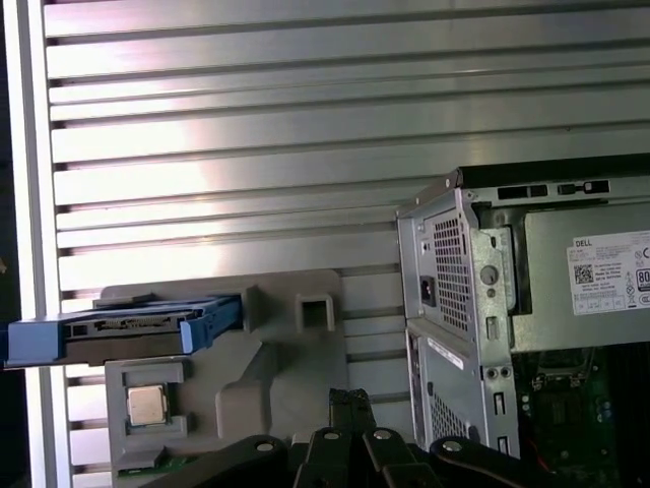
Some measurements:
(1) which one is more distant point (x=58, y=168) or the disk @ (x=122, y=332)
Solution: Point (x=58, y=168) is more distant.
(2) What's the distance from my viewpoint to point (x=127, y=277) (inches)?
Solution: It's about 14.5 in away.
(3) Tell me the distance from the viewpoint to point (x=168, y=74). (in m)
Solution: Depth: 0.374 m.
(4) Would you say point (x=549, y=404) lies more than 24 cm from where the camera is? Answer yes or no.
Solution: Yes
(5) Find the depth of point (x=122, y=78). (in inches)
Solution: It's about 14.7 in away.
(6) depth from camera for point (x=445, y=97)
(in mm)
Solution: I'd say 379 mm.
